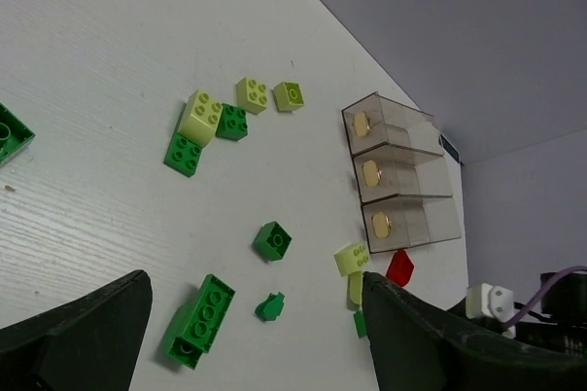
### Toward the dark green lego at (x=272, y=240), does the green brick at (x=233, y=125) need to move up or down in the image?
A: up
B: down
B: down

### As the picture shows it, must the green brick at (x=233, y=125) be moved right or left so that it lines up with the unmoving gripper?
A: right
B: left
A: right

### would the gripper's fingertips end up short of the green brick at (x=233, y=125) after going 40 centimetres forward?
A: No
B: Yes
A: No

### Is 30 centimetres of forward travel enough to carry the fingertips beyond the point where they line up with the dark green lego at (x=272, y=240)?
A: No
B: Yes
B: Yes

